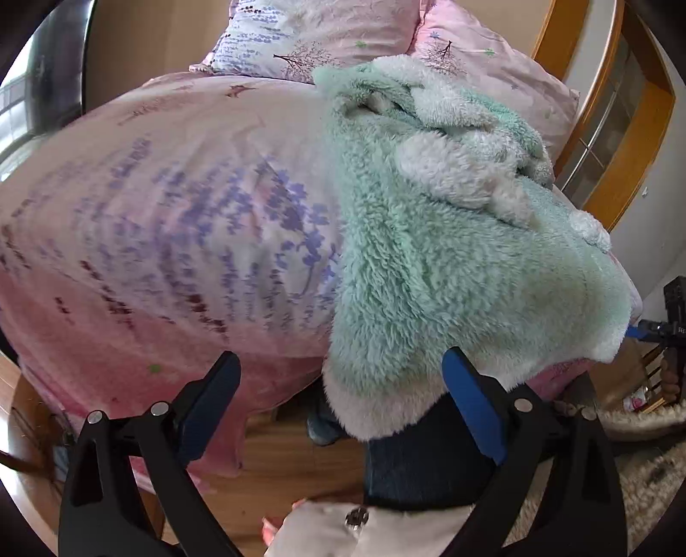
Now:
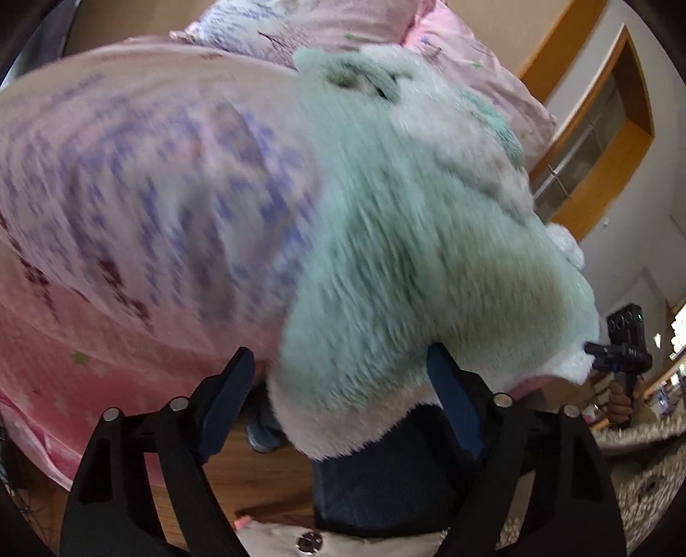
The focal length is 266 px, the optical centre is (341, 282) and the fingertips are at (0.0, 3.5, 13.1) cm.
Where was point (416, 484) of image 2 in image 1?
[451, 462]
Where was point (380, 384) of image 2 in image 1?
[403, 372]
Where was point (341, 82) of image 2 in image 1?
[360, 104]
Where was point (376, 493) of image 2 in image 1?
[417, 469]
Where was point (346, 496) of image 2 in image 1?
[391, 473]
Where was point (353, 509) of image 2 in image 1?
[396, 485]
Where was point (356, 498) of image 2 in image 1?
[400, 474]
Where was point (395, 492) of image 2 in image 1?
[433, 469]
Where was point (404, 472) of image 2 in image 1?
[441, 451]
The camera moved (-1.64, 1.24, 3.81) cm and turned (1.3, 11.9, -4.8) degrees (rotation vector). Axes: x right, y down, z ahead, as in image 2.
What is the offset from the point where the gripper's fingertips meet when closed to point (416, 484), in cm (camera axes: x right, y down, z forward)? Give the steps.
Same point in image 1: (451, 462)
Lens distortion: too large to triangulate
Depth ≈ 17.7 cm
Right of the camera ≈ 6.6 cm
Down from the camera ≈ 17.9 cm
From the fingertips = (right, down, depth) − fingertips = (6.6, 17.9, 17.7) − (0.0, 3.5, 13.1) = (6.6, 14.4, 4.6) cm
Between the fingers? no
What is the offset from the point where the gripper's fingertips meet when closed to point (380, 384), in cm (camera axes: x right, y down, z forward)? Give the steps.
Same point in image 1: (403, 372)
Lens distortion: small
Corrected for the turn = (403, 372) rotated by (-1.3, -11.9, 4.8) degrees = (339, 379)
Shift in x = 339 − 380 = -41 px
Pixels from centre = 339 − 341 = -2 px
Depth = (focal length × move right − pixels from centre × move ahead) ÷ shift = (266 × (-1.64) − (-2) × 3.81) ÷ (-41) = (-436.24 − (-7.62)) ÷ (-41) = -428.62 ÷ (-41) = 10.5 cm
Right of the camera ≈ 1.6 cm
Down from the camera ≈ 4.3 cm
From the fingertips = (right, down, depth) − fingertips = (1.6, 4.3, 10.5) − (0.0, 3.5, 13.1) = (1.6, 0.8, -2.6) cm
Between the fingers? maybe
